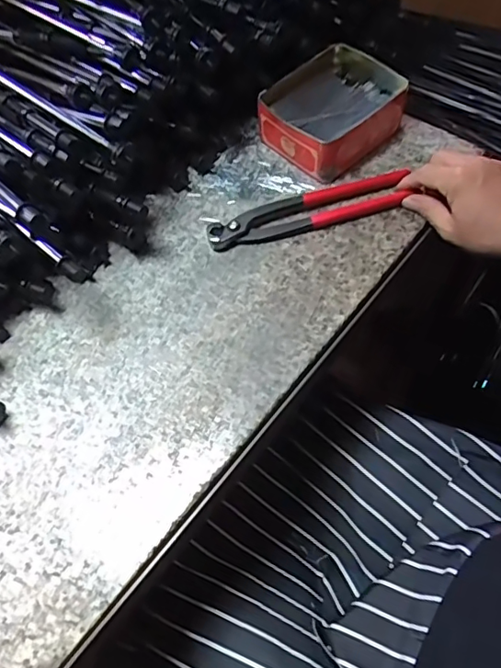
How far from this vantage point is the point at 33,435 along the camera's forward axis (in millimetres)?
411

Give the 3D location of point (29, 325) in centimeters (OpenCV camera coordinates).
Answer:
(-18.8, -0.7, 46.1)

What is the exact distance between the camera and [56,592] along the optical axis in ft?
1.160

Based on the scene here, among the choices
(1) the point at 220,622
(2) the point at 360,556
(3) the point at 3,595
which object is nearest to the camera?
(3) the point at 3,595

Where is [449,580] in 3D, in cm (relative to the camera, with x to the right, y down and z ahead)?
(15.6, 19.2, 40.9)

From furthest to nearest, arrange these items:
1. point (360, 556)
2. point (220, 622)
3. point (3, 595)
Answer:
point (360, 556), point (220, 622), point (3, 595)

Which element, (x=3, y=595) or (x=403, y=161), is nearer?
(x=3, y=595)

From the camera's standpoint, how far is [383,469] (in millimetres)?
517

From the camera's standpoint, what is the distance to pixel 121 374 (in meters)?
0.431

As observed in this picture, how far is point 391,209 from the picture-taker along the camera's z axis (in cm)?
49.3

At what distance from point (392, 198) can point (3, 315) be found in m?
0.361

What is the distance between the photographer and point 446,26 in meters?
0.608

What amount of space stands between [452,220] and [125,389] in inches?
11.81

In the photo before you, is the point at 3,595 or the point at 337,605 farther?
the point at 337,605

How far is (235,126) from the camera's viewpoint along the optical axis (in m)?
0.551

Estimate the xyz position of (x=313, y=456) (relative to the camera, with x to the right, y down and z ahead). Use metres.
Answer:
(0.064, 0.126, 0.546)

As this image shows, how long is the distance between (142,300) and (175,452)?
0.463ft

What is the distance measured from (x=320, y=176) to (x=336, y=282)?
112 mm

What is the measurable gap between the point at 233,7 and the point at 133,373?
12.19 inches

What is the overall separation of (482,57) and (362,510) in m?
0.487

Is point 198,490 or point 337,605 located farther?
point 337,605

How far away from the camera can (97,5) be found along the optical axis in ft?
1.569

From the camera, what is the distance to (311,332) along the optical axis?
17.19 inches
